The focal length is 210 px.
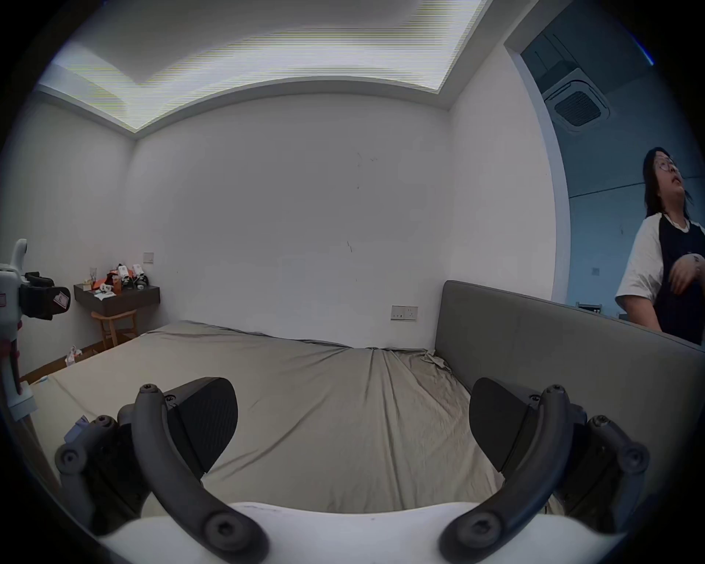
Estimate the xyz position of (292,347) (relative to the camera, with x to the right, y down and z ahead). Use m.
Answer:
(-0.371, 0.403, 1.224)

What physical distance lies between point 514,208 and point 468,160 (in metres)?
0.561

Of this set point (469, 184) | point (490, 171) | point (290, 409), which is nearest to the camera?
point (290, 409)

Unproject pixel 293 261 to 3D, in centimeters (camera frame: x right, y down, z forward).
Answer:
(-37.1, -13.0, 129.3)

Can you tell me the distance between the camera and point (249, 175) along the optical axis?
121.8cm

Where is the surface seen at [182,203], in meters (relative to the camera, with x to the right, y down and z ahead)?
(-1.341, -0.621, 1.222)

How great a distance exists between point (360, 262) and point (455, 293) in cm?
60.6

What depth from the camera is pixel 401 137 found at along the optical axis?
3.951 feet

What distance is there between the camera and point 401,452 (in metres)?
0.498

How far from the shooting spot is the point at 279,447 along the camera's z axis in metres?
0.477

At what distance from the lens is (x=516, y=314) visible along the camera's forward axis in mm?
596

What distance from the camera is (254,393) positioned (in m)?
0.718

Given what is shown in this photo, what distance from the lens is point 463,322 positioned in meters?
0.987

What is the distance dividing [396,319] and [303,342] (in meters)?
0.638

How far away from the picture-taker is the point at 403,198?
1.258 meters

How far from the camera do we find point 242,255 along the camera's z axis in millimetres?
1281

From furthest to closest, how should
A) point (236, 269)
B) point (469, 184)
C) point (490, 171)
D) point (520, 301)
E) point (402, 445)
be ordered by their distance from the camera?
point (236, 269)
point (469, 184)
point (490, 171)
point (520, 301)
point (402, 445)

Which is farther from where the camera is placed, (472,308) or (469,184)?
(469,184)

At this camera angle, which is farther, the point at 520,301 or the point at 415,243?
the point at 415,243

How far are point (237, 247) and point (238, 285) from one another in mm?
261

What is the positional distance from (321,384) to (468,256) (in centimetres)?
104.9

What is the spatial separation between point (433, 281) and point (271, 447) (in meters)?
1.258

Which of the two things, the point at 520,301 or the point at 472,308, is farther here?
the point at 472,308
